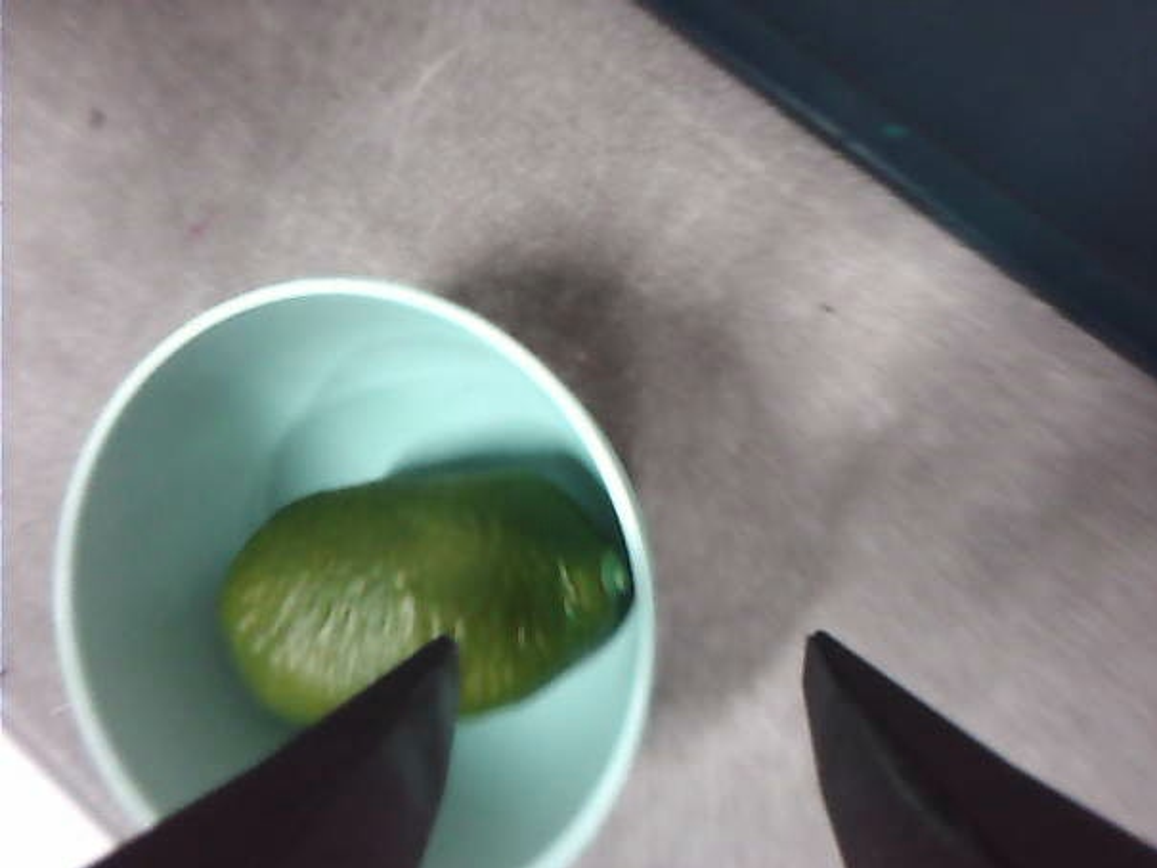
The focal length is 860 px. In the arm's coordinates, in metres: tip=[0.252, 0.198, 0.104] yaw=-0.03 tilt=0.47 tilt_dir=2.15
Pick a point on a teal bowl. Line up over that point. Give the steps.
Teal bowl: at (303, 387)
Where the gripper would land: (720, 589)
Error right in the picture ≈ -0.088 m
Error up in the picture ≈ 0.044 m
Picture right, in the arm's axes = (cos(yaw), sin(yaw)) = (cos(-0.03), sin(-0.03)) = (1.000, -0.030)
Picture up, in the arm's axes = (-sin(yaw), cos(yaw)) = (0.030, 1.000)
Move = error right × picture right + error up × picture up = -0.088 × (1.000, -0.030) + 0.044 × (0.030, 1.000) = (-0.087, 0.047) m
Target = tip + move = (0.252, 0.198) + (-0.087, 0.047) = (0.165, 0.245) m
Distance to move = √((-0.087)² + 0.047²) = 0.099 m
Lined up already (within 0.02 m)? 0.099 ≥ 0.02, so no
